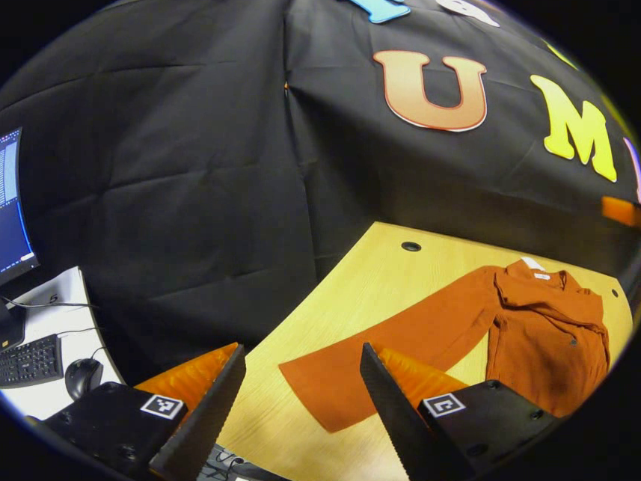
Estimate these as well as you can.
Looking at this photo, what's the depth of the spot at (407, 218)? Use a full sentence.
The distance from the camera to the spot at (407, 218) is 0.666 meters.
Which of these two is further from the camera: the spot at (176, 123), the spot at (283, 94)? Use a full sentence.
When the spot at (176, 123) and the spot at (283, 94) are compared by camera distance, the farther is the spot at (283, 94).
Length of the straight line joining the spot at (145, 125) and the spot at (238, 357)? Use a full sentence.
The estimated distance from the spot at (238, 357) to the spot at (145, 125) is 0.584 meters.
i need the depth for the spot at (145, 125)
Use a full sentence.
The distance from the camera to the spot at (145, 125) is 0.380 meters.
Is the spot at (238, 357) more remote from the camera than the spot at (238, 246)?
no
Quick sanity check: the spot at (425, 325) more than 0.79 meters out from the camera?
no
